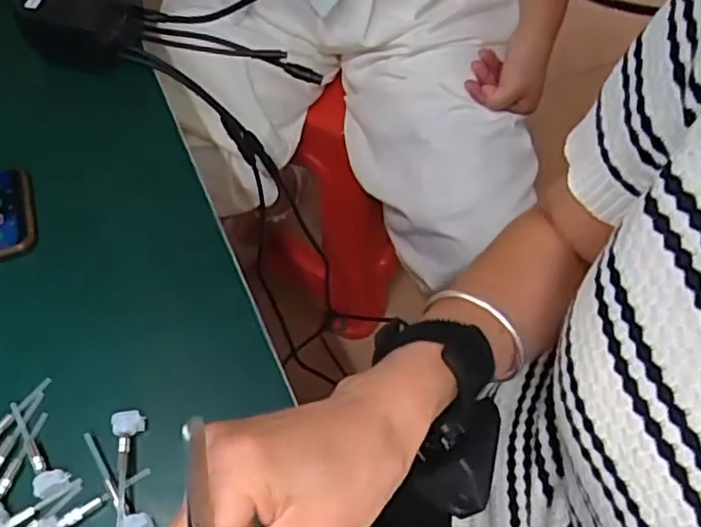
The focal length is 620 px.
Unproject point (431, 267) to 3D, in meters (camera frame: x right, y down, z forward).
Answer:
(0.090, 0.005, 0.740)

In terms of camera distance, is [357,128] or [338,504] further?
[357,128]

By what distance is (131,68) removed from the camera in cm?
49.7

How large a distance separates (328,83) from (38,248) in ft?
1.724

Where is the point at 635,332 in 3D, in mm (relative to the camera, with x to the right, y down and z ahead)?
(114, 29, 269)

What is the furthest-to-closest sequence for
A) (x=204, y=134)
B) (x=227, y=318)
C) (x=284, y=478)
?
(x=204, y=134) → (x=227, y=318) → (x=284, y=478)

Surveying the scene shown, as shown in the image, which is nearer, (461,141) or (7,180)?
(7,180)

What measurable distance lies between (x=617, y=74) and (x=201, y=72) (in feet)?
1.458

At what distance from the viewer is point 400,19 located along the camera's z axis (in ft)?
2.453

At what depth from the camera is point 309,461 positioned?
23.1cm

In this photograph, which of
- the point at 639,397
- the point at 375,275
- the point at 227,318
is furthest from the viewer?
the point at 375,275

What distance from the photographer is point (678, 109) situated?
0.902 feet

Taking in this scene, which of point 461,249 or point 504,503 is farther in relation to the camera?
point 461,249

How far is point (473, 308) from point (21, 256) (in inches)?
11.97

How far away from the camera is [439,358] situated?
0.302 m

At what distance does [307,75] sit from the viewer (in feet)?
1.724

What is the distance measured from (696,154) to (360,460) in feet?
0.548

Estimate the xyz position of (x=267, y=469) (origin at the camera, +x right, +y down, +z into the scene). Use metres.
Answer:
(-0.031, 0.077, 0.225)

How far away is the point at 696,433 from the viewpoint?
24.7 cm

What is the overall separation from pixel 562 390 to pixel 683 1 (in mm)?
174

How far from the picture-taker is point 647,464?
0.263 m

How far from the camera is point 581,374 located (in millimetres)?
293

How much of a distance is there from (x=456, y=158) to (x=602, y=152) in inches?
14.88
